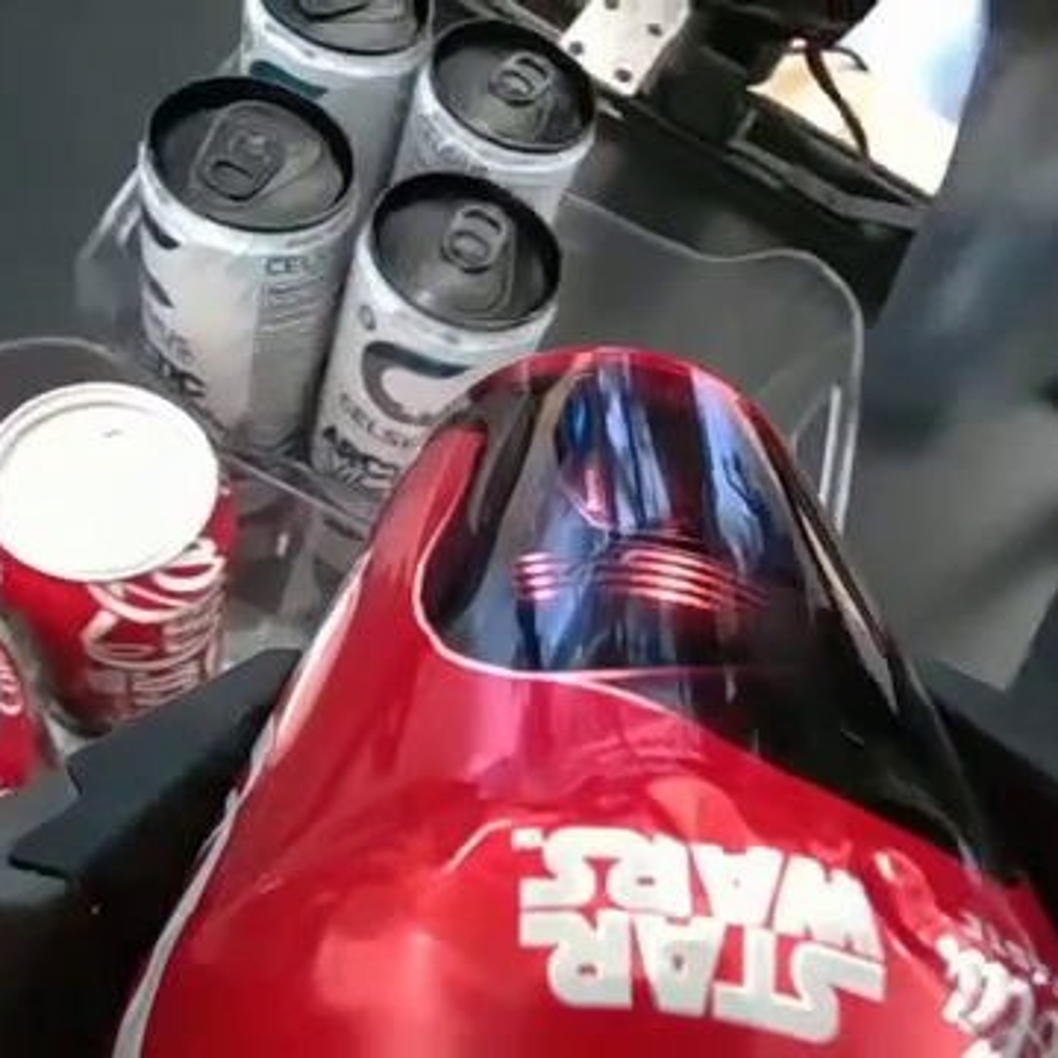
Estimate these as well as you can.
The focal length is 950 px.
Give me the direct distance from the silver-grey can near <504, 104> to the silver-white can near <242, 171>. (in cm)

Estimated: 8.8 centimetres.

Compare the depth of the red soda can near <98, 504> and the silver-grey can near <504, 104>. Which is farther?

The silver-grey can is deeper.

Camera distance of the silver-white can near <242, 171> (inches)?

Estimated at 9.8 inches.

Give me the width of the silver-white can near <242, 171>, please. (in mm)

Close to 55 millimetres.

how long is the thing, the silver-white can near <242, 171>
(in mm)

Roughly 108 millimetres.

